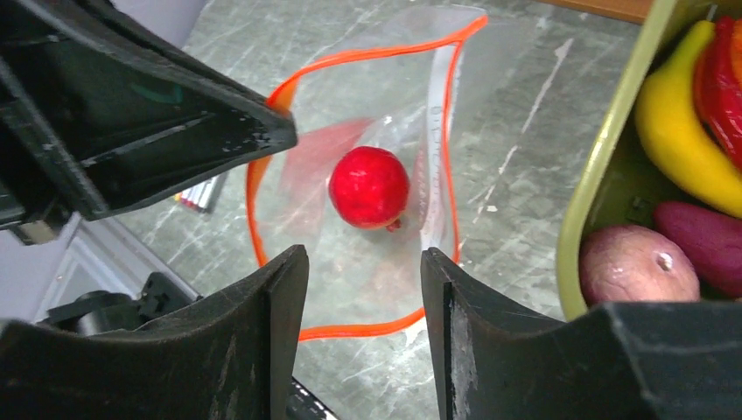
Question: In gripper-forward terms, how far away is the red pomegranate from the tips?
Answer: 14 centimeters

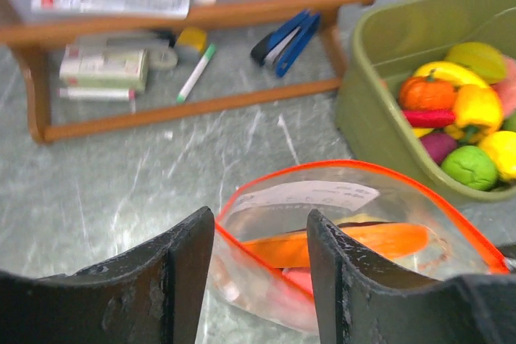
Question: In gripper-forward terms, how far away is the yellow pepper located at (477, 108) from the tips?
Answer: 28 centimeters

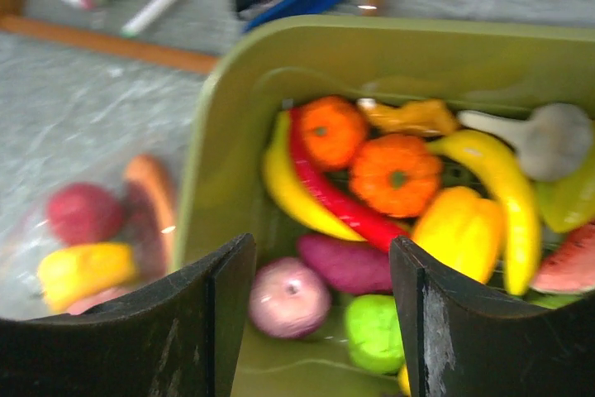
Question: In gripper-forward terms, how far away is the banana located at (476, 149) from the tips?
Answer: 15 centimeters

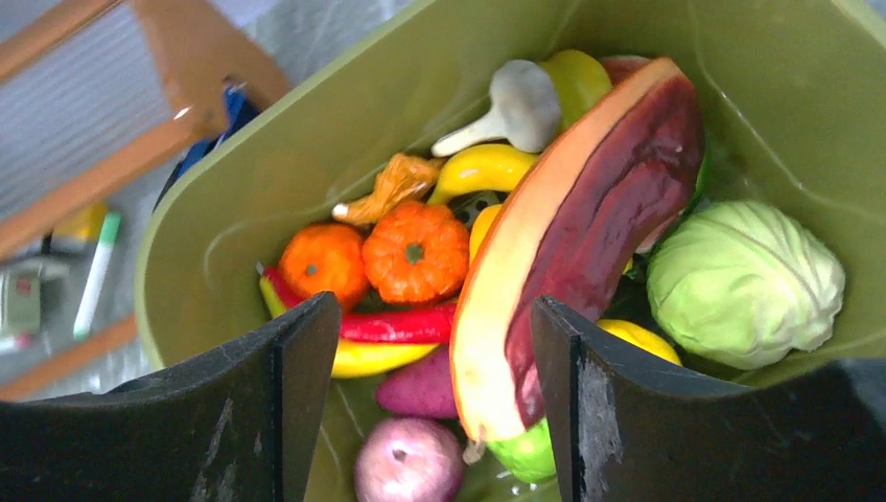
Question: In gripper-forward terms, how far away is the orange pumpkin located at (416, 241) from the tips?
Answer: 12 centimeters

